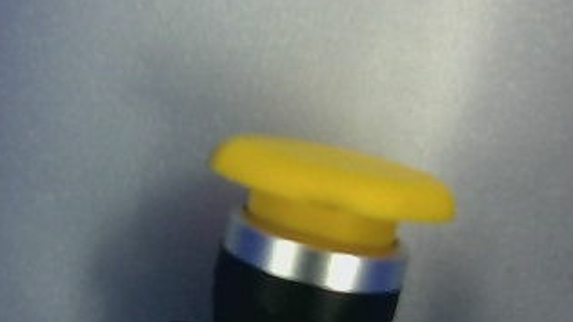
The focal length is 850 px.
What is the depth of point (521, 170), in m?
0.150
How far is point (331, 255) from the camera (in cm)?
12.4
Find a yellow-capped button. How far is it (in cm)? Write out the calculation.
Position in the image: (321, 195)
Edges: (212, 168), (426, 221)
Size in pixels = sqrt((426 - 212)^2 + (221 - 168)^2) = 220 px
Actual size: about 3.2 cm
Depth = focal length * actual size / size in pixels = 850 * 3.2 / 220 = 12.4 cm
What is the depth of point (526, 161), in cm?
15.0
